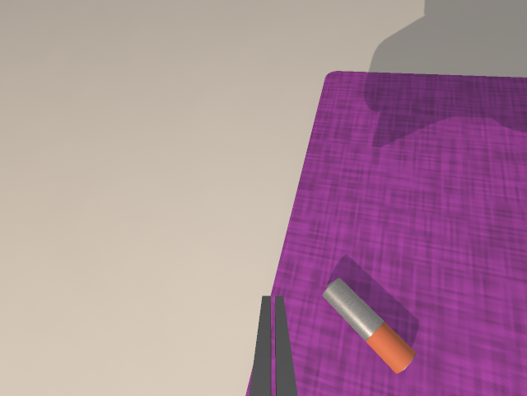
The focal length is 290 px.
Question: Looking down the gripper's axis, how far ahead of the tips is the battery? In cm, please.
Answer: 5.6cm along the approach axis.

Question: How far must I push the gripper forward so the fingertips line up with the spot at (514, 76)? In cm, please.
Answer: It's 18.1cm.

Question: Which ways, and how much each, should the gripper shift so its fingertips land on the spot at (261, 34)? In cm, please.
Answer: Go 1.2cm to the left, 13.1cm up and 27.8cm forward.

